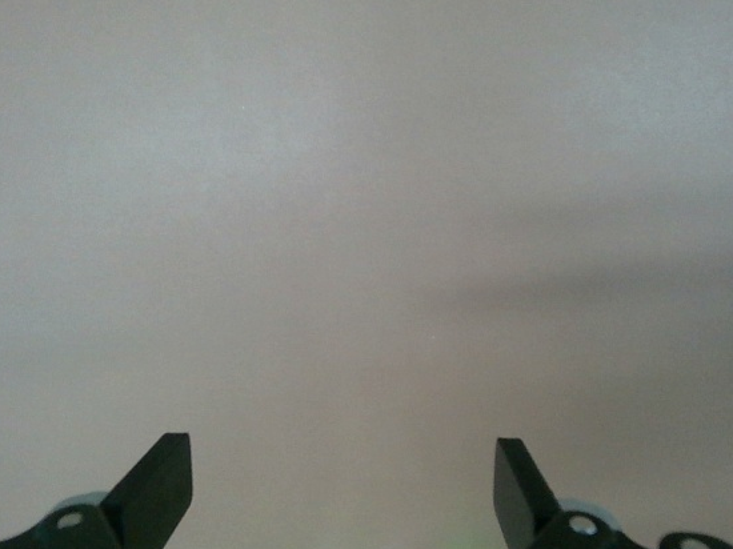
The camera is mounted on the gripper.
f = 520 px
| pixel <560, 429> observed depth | 0.636 m |
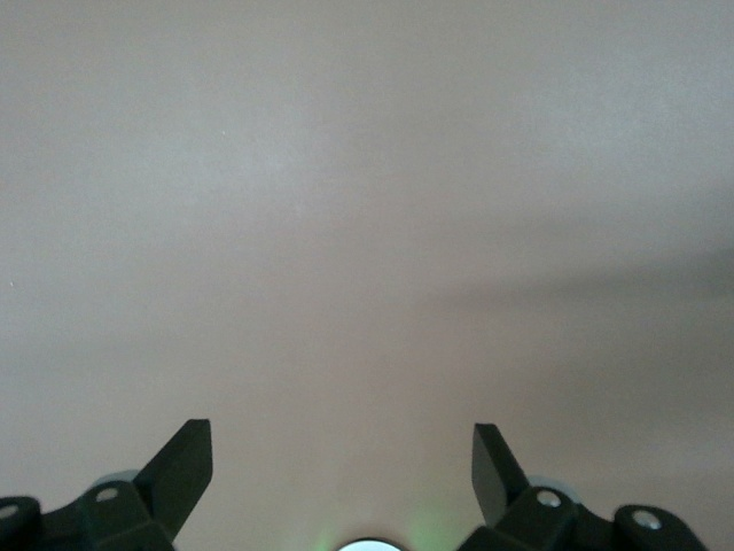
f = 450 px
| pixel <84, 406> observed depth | 0.664 m |
